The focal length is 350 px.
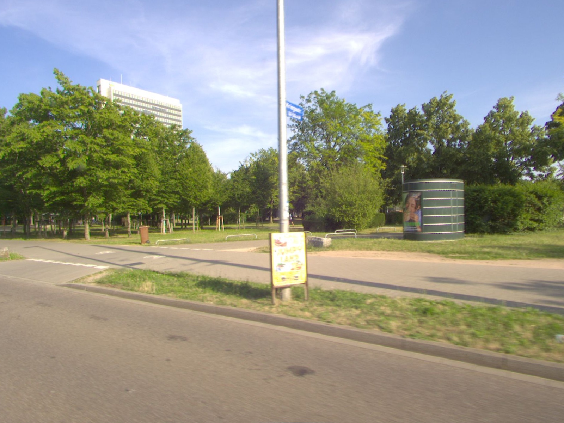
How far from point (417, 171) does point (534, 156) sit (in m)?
11.6

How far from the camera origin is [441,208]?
1515cm

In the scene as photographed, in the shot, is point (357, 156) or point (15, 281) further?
point (357, 156)

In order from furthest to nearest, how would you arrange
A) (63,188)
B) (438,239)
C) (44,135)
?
(63,188) > (44,135) > (438,239)

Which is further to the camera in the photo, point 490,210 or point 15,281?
point 490,210

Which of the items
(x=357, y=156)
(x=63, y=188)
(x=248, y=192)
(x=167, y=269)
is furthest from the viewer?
(x=248, y=192)

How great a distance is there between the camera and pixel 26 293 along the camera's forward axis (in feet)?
25.4

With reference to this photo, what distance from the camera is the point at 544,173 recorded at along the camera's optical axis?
3726 cm

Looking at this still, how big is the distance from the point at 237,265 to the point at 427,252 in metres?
6.45

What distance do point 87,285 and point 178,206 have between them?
77.1 ft

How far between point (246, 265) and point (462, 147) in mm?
34094

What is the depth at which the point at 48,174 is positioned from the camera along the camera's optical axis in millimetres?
23190

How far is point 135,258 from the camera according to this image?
41.7ft

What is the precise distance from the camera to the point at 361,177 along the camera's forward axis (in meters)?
25.0

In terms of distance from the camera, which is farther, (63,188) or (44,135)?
(63,188)

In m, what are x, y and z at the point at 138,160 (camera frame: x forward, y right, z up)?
(24.73, -10.01, 3.42)

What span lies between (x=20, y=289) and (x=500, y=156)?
37.7 meters

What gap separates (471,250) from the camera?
1117cm

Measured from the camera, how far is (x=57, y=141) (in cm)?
2067

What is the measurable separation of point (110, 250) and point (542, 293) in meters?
15.7

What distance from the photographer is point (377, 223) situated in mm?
30278

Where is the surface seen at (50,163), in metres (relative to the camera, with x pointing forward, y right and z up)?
(20.09, -13.03, 2.63)

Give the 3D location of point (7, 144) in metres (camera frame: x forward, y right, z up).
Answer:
(21.98, -16.80, 3.94)
